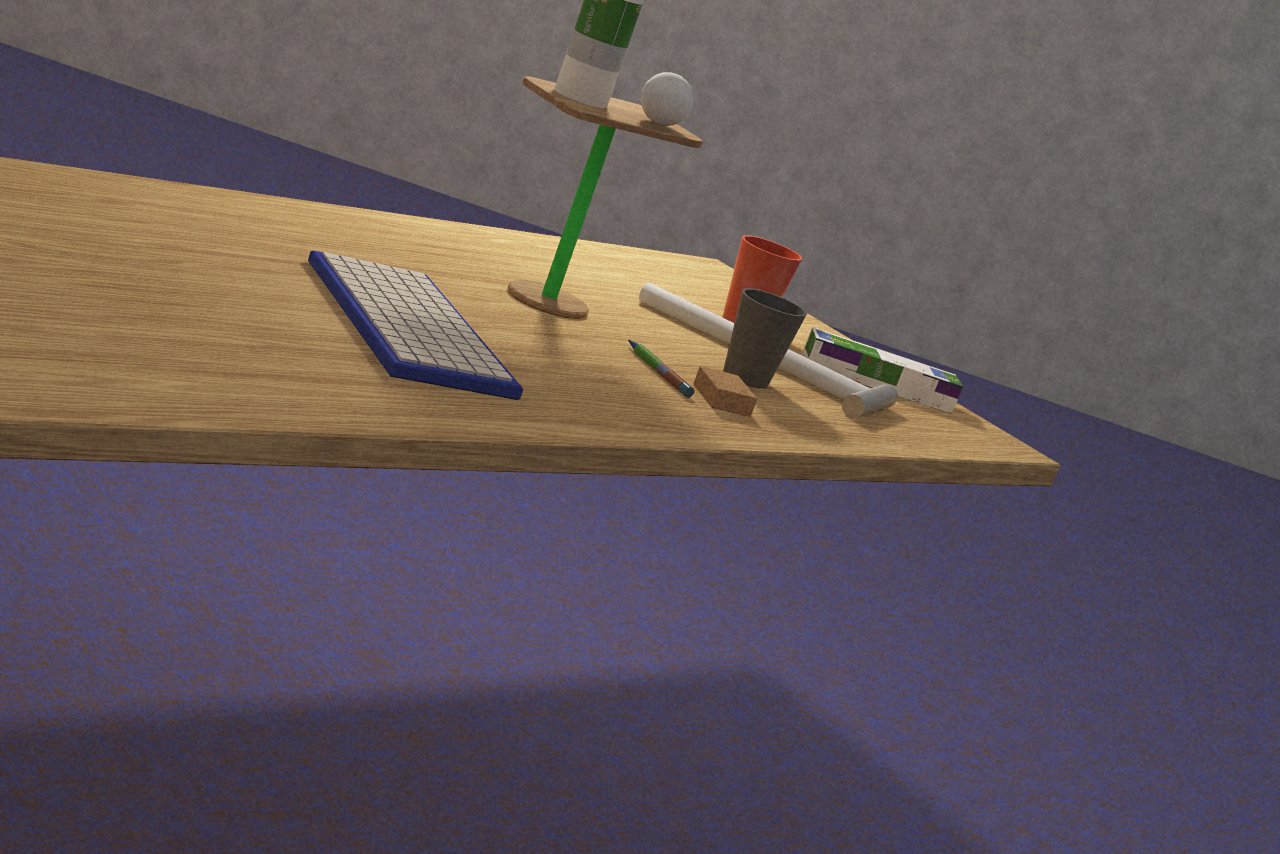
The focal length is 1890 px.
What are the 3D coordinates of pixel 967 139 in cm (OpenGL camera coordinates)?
(90.3, 79.3, -520.0)

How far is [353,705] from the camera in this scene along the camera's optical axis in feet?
7.858

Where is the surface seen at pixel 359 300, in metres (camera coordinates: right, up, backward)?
(-0.268, 0.121, -1.802)

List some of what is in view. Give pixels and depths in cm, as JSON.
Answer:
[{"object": "box", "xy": [725, 391], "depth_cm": 193.1}, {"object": "marker", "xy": [662, 369], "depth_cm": 197.3}]

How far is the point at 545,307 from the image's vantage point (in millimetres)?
2053

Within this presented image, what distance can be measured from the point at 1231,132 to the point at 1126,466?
0.991 m

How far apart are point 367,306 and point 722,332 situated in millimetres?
531

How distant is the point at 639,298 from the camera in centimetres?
223.5

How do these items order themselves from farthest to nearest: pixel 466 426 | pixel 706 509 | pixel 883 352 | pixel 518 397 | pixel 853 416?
1. pixel 706 509
2. pixel 883 352
3. pixel 853 416
4. pixel 518 397
5. pixel 466 426

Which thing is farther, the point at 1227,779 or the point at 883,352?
the point at 1227,779

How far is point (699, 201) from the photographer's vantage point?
17.243 ft

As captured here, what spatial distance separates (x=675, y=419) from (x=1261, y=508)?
3643 mm

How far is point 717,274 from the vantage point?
8.314 ft

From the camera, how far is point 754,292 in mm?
2084

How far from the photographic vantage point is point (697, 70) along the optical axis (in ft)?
16.874

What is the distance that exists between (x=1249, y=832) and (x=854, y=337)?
8.297 feet

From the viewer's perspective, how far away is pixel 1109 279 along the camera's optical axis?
5322mm
